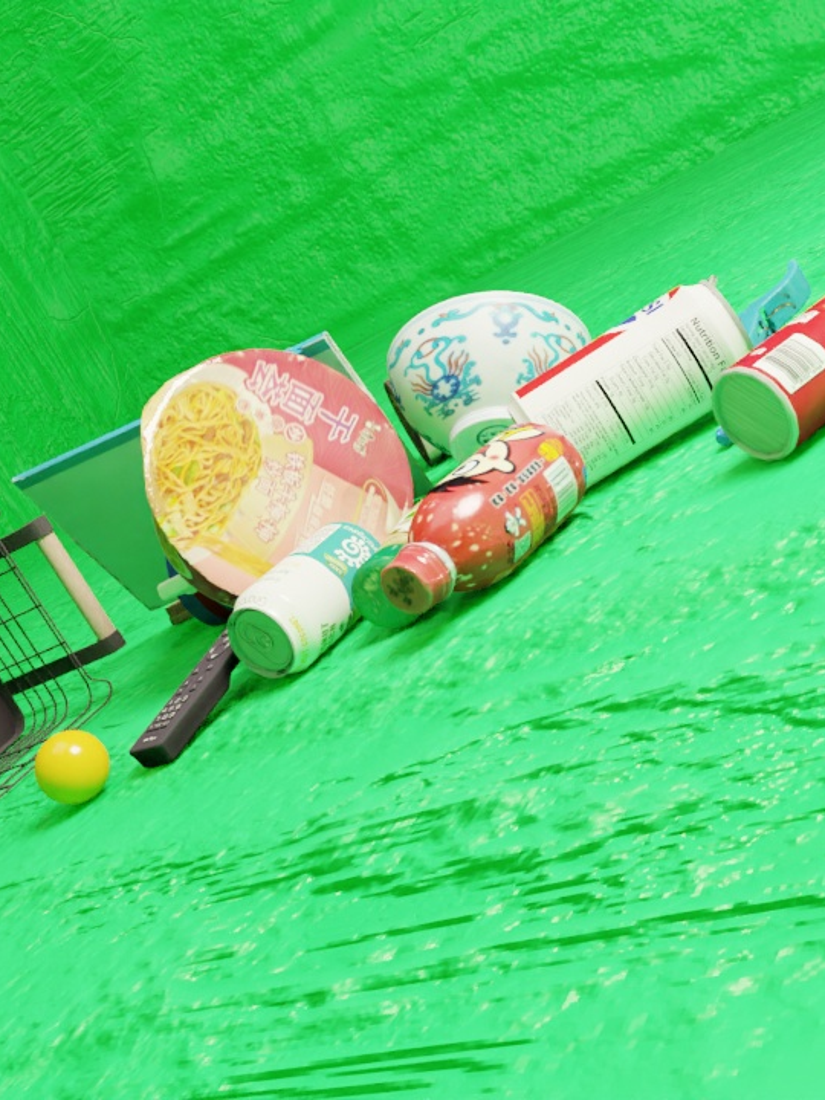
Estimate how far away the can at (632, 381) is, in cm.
80.3
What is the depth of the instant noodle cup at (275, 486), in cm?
91.9
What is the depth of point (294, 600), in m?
0.773
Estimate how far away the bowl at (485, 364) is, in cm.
96.1
